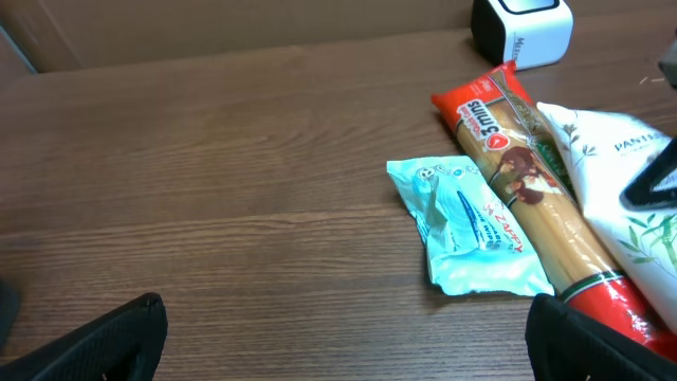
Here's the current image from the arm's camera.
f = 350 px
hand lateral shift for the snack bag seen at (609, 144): 194 millimetres right
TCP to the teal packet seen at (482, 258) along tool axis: 120 millimetres
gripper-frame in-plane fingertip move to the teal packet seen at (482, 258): 98 millimetres right, 72 millimetres down
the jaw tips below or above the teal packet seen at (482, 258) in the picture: below
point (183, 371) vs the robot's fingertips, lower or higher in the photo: lower
